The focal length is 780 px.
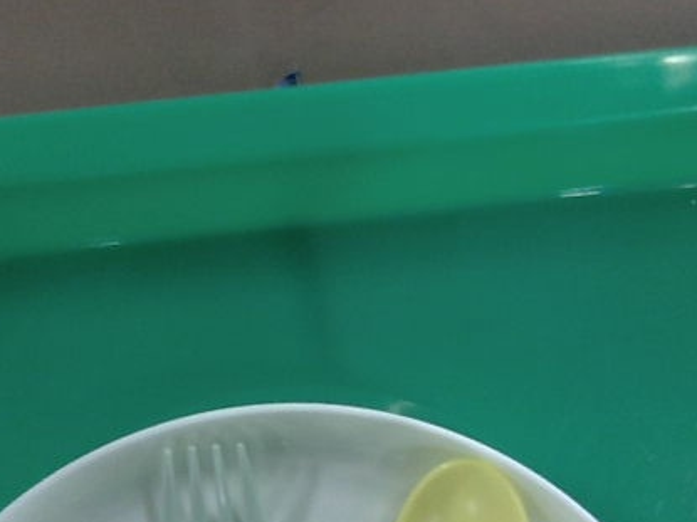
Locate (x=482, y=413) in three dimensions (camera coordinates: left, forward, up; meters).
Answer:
(-0.033, 0.187, -0.037)

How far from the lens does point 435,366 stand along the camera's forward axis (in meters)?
0.188

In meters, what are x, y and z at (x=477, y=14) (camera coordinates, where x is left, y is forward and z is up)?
(-0.032, 0.195, 0.060)

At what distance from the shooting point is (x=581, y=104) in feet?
0.531

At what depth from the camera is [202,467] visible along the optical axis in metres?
0.178

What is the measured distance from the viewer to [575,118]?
16.2 cm

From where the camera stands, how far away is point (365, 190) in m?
0.185

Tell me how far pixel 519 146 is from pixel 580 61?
0.022 meters

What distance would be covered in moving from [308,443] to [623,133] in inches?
3.92

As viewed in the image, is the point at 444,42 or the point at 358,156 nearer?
the point at 358,156

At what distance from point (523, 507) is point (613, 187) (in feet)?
0.261

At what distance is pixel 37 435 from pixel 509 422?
0.372 ft

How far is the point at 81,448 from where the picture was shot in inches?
7.29

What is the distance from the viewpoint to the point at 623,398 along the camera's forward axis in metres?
0.187

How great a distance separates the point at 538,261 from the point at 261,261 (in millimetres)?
67

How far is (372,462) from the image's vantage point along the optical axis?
181mm

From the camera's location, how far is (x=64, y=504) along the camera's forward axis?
17.2 cm

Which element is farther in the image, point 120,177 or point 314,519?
point 314,519

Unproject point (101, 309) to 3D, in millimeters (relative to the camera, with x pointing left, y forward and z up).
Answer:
(59, 188, -12)

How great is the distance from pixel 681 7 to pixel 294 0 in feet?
0.311
